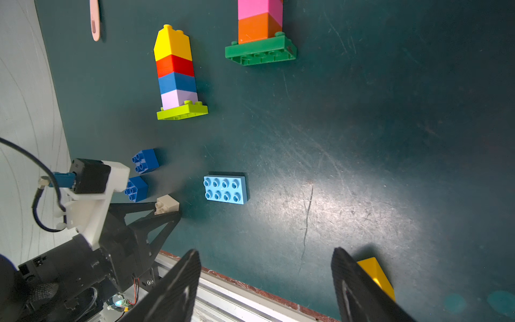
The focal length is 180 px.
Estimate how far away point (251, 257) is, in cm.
24.5
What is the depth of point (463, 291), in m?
0.144
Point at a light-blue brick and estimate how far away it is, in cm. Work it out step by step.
Pixel: (225, 189)
Edges: (225, 175), (225, 201)
Size in pixels = 201 - 175 = 26 px
Actual size: about 3.2 cm
Distance = focal length * actual size / size in pixels = 180 * 3.2 / 26 = 22.2 cm
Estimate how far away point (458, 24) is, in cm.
12.5
